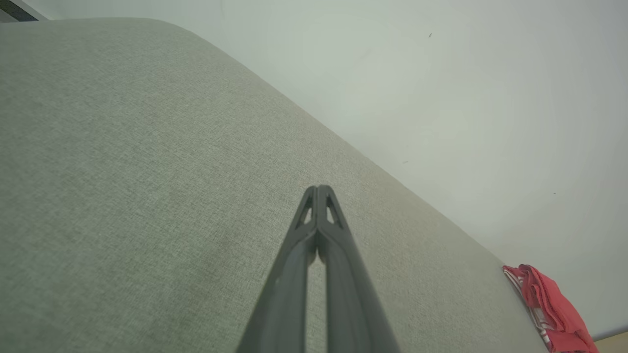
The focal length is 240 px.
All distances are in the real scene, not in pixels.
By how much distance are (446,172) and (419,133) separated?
0.15m

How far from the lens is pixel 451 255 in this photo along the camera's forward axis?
38.3 cm

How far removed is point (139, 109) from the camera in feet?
0.70

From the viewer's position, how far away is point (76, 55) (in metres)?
0.21

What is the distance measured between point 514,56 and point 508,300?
502 mm

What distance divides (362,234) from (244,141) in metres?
0.17

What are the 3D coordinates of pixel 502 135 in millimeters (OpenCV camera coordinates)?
(472, -131, 581)

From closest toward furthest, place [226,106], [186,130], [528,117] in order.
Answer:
[186,130] → [226,106] → [528,117]

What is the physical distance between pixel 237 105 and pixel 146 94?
0.341 ft

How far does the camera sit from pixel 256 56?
563 millimetres

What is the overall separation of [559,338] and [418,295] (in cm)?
42.1

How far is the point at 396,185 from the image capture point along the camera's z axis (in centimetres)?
45.5

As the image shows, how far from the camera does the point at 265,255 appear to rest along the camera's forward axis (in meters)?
0.19

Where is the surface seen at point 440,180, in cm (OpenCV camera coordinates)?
(35.8, -1.8, 67.3)

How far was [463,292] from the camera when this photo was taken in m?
0.33

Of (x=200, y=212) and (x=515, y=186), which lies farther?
(x=515, y=186)

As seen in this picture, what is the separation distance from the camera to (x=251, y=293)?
0.556 feet

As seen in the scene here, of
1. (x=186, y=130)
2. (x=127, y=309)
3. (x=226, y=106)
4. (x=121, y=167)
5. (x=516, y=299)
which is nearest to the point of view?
(x=127, y=309)

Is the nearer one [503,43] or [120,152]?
[120,152]

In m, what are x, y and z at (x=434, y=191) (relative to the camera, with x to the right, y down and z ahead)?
(0.354, 0.015, 0.696)

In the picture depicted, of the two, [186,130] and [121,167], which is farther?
[186,130]

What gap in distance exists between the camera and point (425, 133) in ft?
1.99

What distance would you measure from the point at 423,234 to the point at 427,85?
1.216 feet
